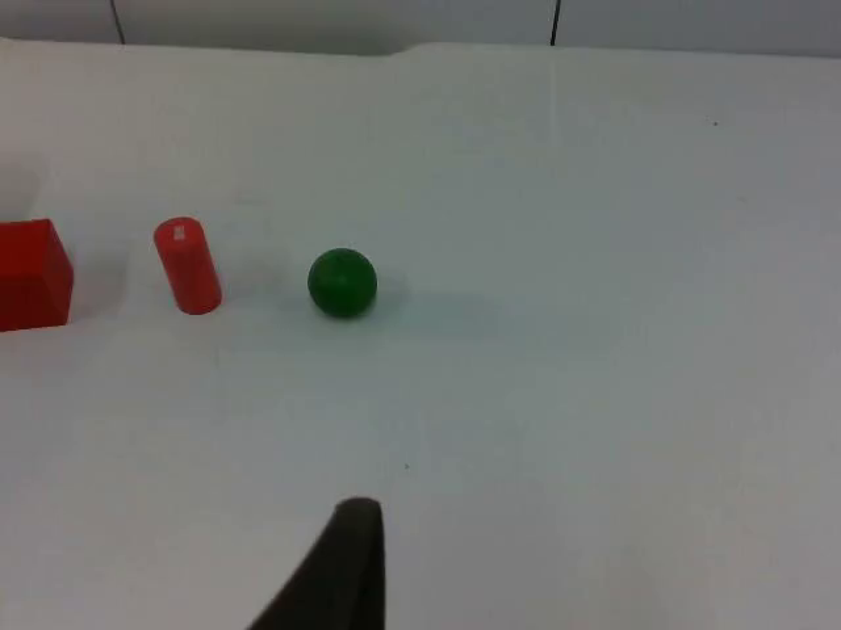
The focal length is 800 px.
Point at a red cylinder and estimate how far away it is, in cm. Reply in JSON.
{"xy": [187, 265], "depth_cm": 48.3}
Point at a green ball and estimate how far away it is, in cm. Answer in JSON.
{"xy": [340, 284], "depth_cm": 49.0}
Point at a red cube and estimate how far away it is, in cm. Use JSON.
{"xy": [28, 273], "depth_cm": 47.4}
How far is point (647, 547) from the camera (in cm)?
41.8
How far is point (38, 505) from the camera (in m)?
0.427
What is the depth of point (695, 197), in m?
0.610
